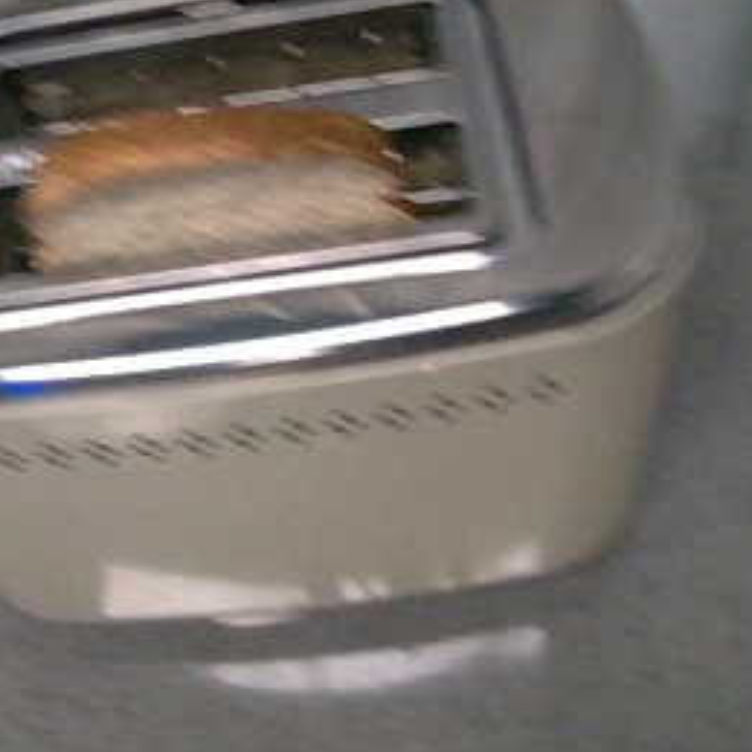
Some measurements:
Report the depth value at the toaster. 31.1 centimeters
